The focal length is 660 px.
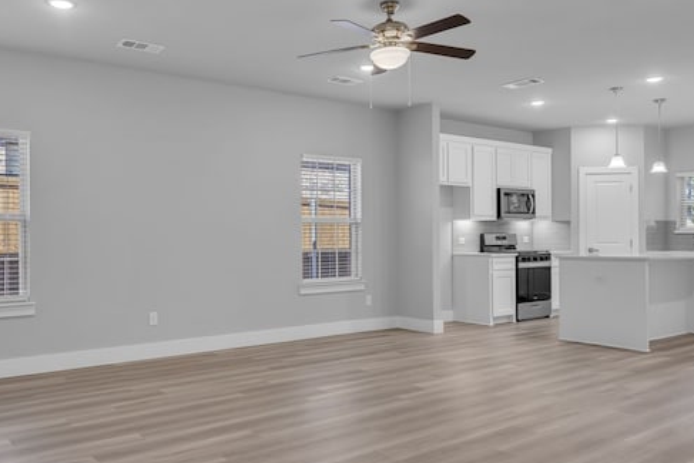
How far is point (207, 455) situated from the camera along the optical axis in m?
3.49

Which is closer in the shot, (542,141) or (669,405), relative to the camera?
(669,405)

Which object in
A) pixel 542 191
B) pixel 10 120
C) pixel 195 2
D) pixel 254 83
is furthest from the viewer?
pixel 542 191

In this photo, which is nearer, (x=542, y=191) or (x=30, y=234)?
(x=30, y=234)

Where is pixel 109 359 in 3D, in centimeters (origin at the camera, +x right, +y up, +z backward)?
(-216, -116, -587)

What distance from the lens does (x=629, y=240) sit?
9738mm

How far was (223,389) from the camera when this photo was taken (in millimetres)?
4951

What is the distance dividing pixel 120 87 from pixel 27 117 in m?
0.89

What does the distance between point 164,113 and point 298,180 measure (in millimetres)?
1734

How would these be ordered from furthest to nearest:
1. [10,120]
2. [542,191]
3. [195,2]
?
[542,191] → [10,120] → [195,2]

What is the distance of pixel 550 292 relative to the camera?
950 cm

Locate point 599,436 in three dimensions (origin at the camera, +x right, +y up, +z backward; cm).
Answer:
(146, -119, -394)

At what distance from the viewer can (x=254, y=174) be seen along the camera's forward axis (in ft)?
22.8

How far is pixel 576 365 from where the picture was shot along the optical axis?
6040 millimetres

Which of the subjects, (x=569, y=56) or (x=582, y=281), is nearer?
(x=569, y=56)

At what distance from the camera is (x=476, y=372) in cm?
571

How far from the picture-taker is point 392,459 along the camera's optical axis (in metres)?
3.48

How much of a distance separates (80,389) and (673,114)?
8073mm

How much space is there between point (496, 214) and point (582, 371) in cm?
370

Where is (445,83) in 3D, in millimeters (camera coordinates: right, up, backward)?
(1024, 1554, -6938)

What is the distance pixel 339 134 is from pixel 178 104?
2.12 m

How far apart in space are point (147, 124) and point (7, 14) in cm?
177

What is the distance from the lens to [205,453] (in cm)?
352
